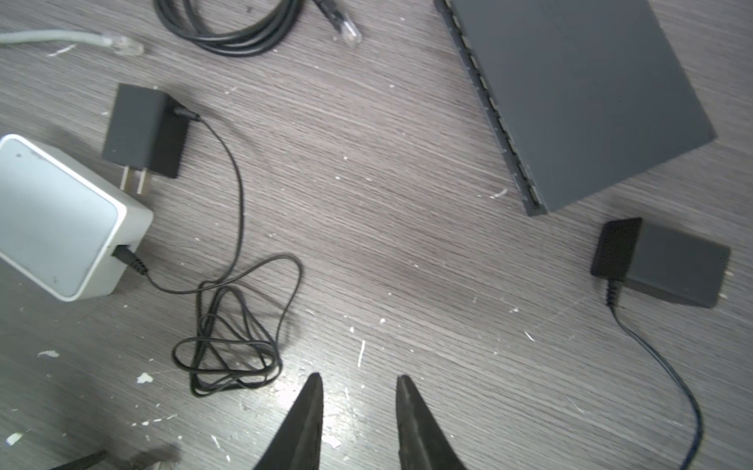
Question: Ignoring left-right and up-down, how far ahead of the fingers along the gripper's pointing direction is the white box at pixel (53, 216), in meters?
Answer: 0.101m along the approach axis.

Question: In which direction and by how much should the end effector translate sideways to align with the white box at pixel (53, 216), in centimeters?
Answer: Estimate: 19.9cm left.

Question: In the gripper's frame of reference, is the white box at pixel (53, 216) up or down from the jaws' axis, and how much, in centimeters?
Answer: You'd move 2.2cm up.

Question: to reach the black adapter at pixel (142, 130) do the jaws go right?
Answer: No

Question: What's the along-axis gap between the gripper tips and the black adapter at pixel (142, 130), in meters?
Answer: Around 0.120m forward.

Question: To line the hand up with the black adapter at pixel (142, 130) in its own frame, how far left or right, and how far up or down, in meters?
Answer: The gripper should go 0.137m left and 0.069m up.

